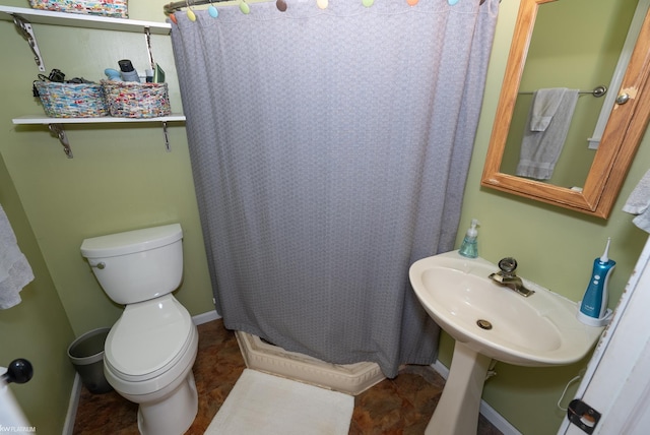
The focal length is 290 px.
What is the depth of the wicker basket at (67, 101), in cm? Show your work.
Endpoints: (39, 98), (105, 102)
Physical span ~ 27.7 cm
Span in the image = sqrt((105 - 39)**2 + (102 - 98)**2) = 66 px
Depth = focal length * physical span / span in the image = 290 * 27.7 / 66 = 121.7 cm
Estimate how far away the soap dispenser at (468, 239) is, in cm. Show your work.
Endpoints: (477, 220), (463, 256)
Physical span ~ 17.5 cm
Span in the image = sqrt((477 - 463)**2 + (256 - 220)**2) = 39 px
Depth = focal length * physical span / span in the image = 290 * 17.5 / 39 = 130.1 cm
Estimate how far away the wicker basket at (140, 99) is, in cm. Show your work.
Endpoints: (105, 99), (169, 101)
Physical span ~ 29.3 cm
Span in the image = sqrt((169 - 105)**2 + (101 - 99)**2) = 64 px
Depth = focal length * physical span / span in the image = 290 * 29.3 / 64 = 132.8 cm
